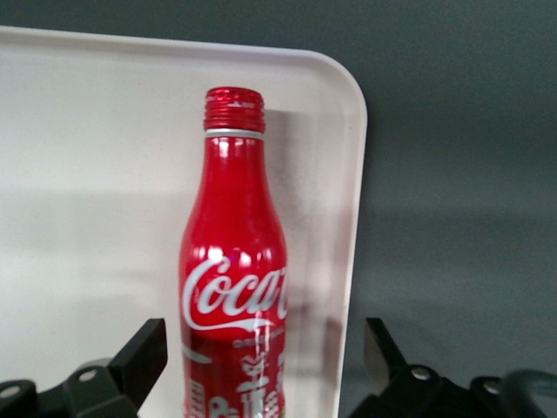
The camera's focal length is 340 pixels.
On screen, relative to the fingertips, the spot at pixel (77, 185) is higher.
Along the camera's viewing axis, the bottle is 14 cm out.
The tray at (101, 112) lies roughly 14 cm from the fingertips.
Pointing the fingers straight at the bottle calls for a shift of 1 cm to the left and 4 cm up.
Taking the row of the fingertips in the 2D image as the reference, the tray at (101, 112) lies above it.
